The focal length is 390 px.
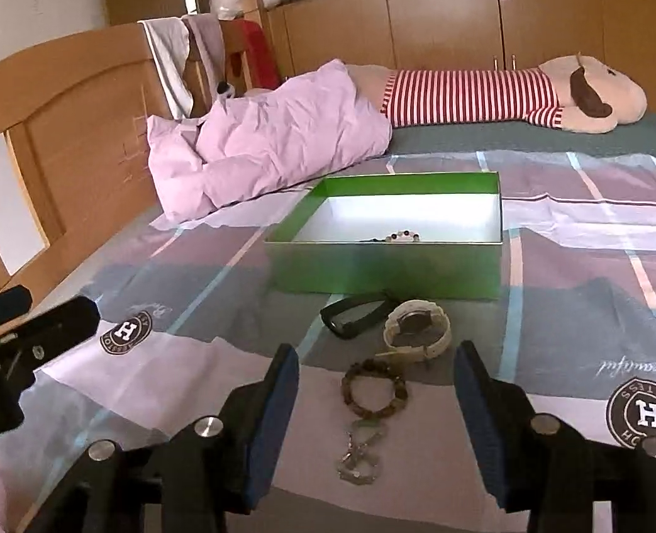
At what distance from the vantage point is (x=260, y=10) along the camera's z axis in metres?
1.172

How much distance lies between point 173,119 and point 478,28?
0.999 m

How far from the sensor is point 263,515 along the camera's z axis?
0.248 m

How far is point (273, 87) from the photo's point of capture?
129.2cm

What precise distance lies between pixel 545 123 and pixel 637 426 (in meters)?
0.918

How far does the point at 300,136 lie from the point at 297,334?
505mm

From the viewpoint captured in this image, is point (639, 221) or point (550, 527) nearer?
point (550, 527)

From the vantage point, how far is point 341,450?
287 millimetres

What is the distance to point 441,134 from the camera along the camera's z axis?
3.131 feet

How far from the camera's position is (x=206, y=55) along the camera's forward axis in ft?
3.078

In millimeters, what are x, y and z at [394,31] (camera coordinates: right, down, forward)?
(207, -807, 1143)

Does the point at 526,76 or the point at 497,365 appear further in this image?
the point at 526,76

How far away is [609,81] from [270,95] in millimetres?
941

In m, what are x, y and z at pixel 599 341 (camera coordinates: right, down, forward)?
(0.256, 0.075, 0.299)

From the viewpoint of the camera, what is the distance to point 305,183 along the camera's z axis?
81.0 cm

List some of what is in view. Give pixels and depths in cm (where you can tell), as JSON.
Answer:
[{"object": "beaded bracelet", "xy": [376, 388]}, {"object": "green box", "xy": [385, 265], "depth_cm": 41.1}]

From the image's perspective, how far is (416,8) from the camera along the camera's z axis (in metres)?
1.075

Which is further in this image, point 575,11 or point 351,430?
point 575,11
